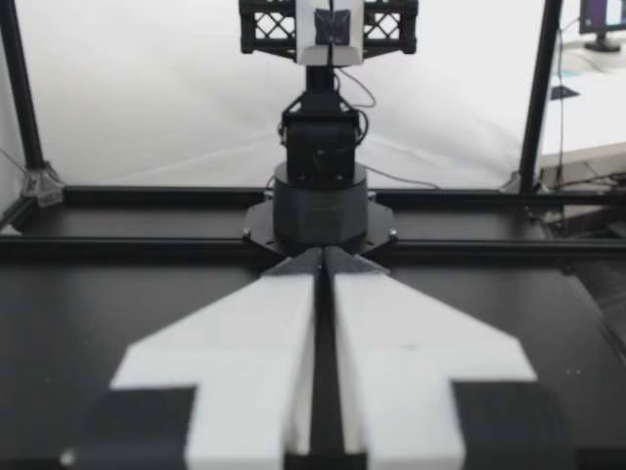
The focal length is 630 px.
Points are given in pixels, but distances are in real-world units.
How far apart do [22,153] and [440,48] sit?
631mm

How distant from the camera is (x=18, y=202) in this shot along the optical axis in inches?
34.87

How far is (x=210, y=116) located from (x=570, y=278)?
23.27 inches

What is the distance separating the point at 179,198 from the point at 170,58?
213mm

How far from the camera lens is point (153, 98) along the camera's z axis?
95.9 centimetres

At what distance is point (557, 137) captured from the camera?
3.788 feet

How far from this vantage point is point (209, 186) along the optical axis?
937 millimetres

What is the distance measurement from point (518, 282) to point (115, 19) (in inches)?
26.23

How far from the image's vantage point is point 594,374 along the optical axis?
0.59 meters

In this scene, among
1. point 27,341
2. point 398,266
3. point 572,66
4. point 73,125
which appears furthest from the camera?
point 572,66

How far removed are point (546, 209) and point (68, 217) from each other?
0.69 m

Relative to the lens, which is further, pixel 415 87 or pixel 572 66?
pixel 572 66

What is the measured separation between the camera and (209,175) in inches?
39.81

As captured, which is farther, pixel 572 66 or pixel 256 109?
pixel 572 66

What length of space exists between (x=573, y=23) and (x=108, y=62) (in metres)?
1.21

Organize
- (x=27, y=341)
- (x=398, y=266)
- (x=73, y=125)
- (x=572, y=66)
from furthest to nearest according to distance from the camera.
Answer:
(x=572, y=66)
(x=73, y=125)
(x=398, y=266)
(x=27, y=341)

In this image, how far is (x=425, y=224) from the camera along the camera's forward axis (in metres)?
0.87

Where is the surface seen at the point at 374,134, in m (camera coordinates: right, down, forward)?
(0.068, -0.158, 1.021)

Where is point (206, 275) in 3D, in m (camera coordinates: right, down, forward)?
(-0.150, 0.053, 0.747)

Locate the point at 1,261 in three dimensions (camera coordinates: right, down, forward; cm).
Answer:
(-41.1, 3.8, 77.4)

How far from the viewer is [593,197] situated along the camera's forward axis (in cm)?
92.5

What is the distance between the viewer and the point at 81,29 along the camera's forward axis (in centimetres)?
89.2

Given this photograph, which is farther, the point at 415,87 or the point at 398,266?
the point at 415,87
